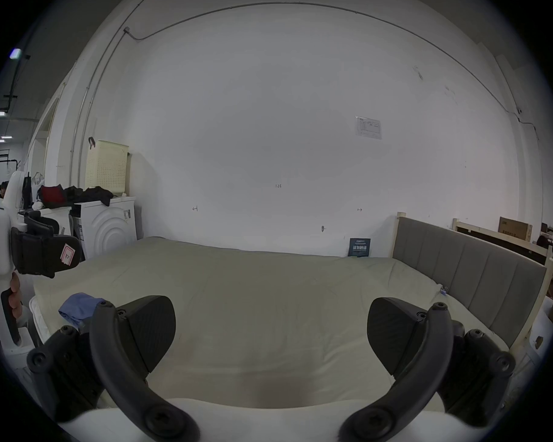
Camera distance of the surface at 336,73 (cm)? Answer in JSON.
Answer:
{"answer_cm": 101.0}
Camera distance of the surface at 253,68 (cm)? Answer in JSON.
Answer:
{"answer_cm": 104.6}
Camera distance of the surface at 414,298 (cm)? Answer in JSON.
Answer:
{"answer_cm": 55.0}
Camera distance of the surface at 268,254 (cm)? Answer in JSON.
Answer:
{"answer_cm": 113.3}
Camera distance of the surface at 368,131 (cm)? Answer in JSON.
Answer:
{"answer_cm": 108.0}
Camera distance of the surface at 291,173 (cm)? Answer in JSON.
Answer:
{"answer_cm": 117.6}
